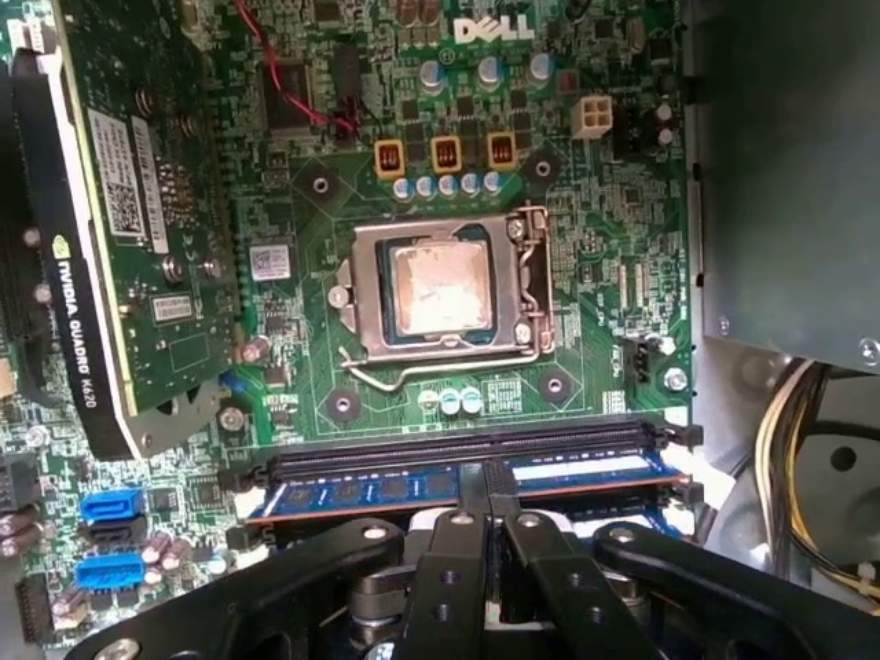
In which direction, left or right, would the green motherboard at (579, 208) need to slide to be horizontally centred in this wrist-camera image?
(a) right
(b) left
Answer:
b
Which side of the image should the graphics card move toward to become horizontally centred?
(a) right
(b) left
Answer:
a
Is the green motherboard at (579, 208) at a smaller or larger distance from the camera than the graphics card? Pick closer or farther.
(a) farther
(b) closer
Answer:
a
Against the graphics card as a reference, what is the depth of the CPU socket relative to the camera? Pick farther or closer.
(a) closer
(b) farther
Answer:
b
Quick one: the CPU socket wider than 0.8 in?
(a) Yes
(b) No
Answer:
a
